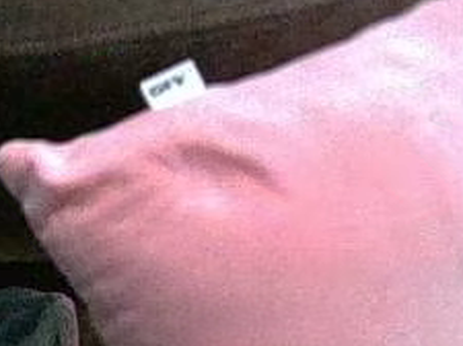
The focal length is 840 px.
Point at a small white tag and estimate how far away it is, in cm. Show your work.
Pixel: (175, 81)
Endpoints: (144, 102), (201, 73)
Size in pixels = sqrt((201 - 144)**2 + (102 - 73)**2) = 64 px
Actual size ~ 3.2 cm
Distance = focal length * actual size / size in pixels = 840 * 3.2 / 64 = 42.0 cm
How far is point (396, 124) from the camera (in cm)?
41.5
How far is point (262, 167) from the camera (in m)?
0.387
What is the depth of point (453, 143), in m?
0.429
